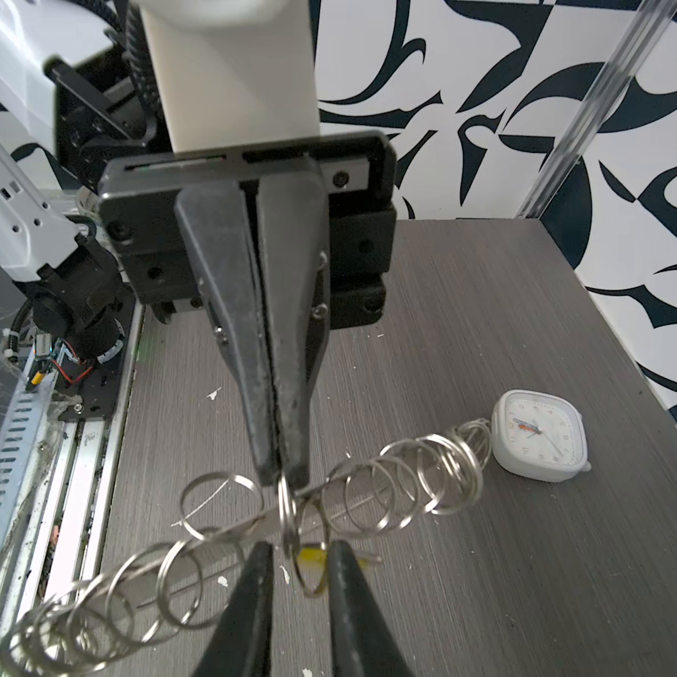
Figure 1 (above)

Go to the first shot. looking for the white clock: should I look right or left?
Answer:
Right
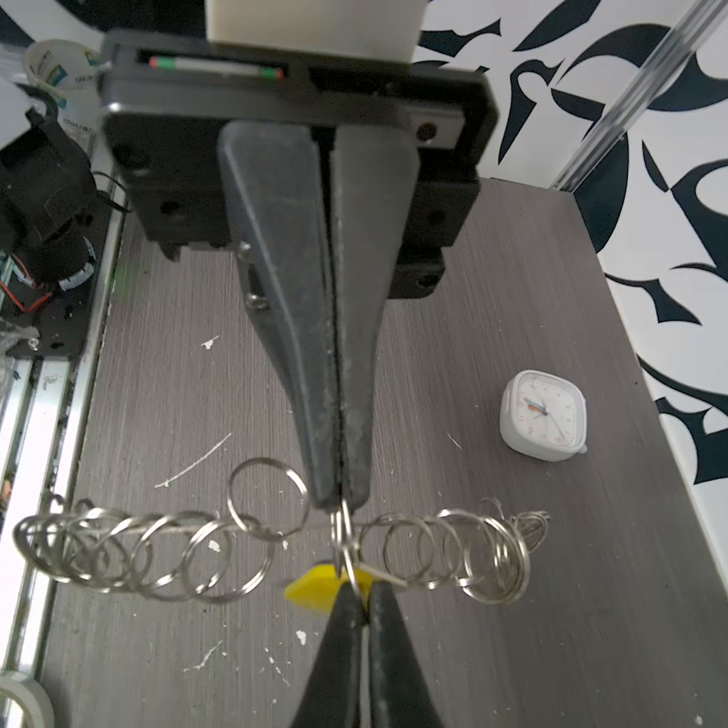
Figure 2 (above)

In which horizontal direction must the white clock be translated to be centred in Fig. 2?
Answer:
Left
